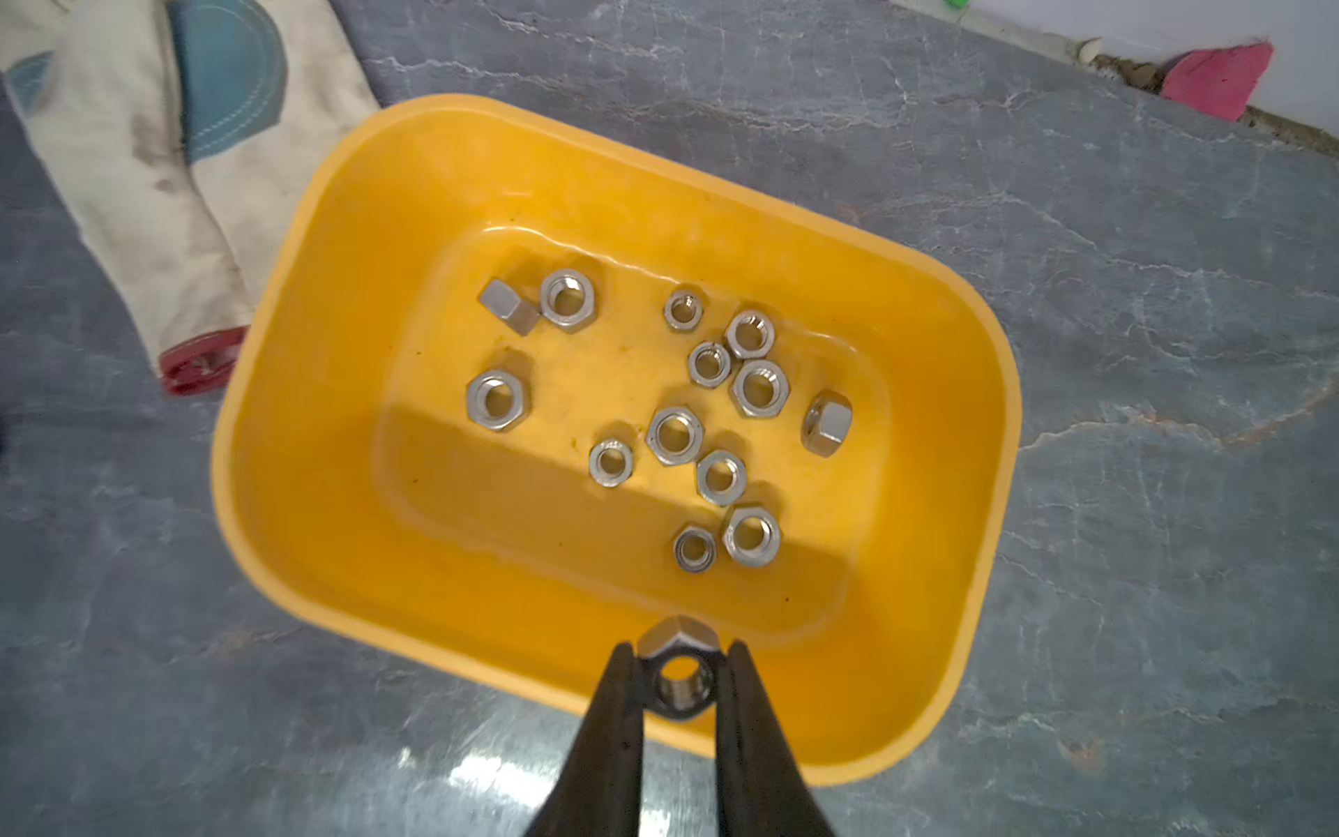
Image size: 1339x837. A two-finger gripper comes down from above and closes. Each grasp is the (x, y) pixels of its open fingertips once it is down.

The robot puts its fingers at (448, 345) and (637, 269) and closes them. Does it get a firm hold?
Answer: No

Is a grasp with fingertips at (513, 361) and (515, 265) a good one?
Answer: Yes

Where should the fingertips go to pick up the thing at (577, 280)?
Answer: [[470, 303], [613, 298]]

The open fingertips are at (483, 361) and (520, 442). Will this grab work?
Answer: Yes

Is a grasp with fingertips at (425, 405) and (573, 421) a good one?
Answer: Yes

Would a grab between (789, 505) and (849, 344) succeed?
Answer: No

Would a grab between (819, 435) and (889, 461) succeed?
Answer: No

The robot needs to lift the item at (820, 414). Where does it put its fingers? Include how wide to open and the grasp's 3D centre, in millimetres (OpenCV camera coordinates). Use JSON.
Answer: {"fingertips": [[783, 410], [858, 437]], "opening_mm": 36, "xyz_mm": [67, 7, 210]}

